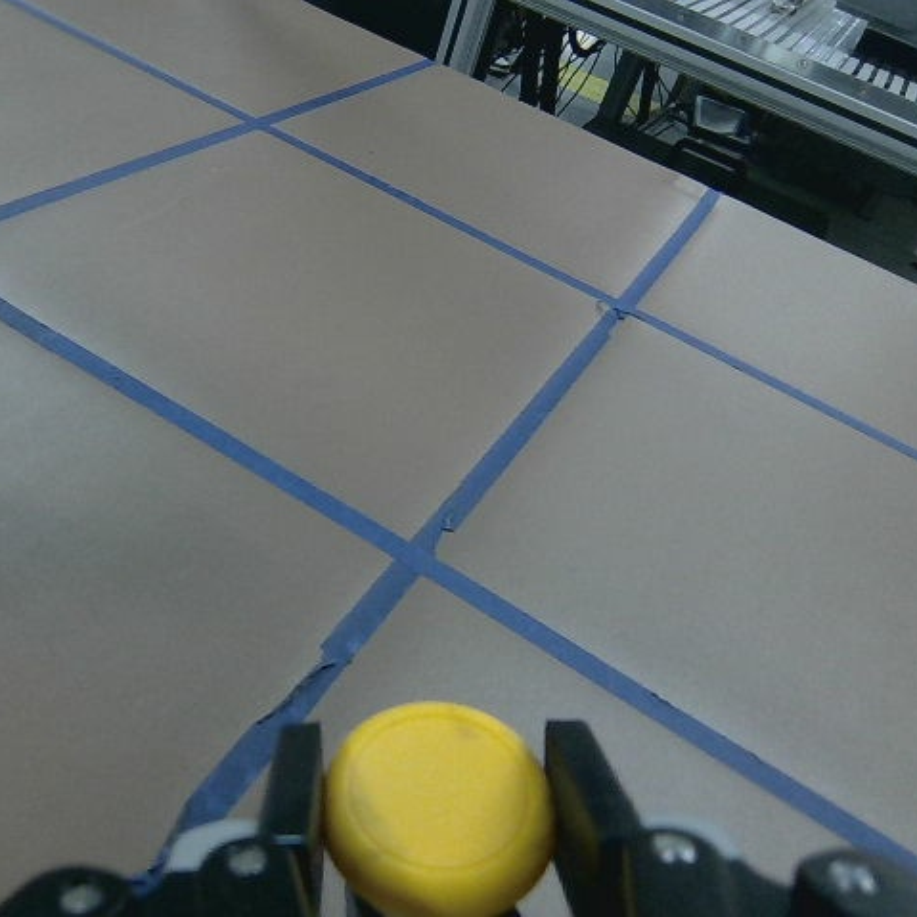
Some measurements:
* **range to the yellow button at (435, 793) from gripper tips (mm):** 22
